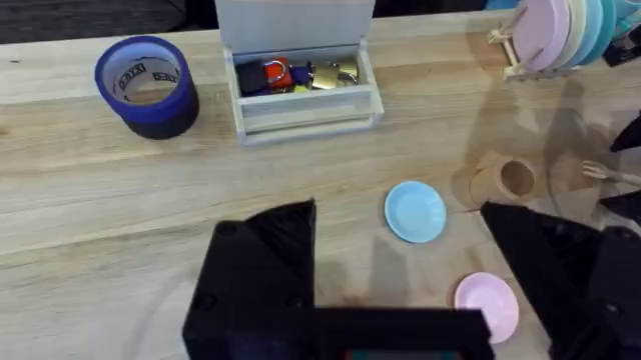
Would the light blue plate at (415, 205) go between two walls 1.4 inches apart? no
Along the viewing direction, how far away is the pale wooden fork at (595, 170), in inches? 20.5 inches
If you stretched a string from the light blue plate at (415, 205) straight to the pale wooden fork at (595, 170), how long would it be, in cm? 28.3 centimeters
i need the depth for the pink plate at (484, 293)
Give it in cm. 43.8 centimeters
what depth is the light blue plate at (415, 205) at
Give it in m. 0.465 meters
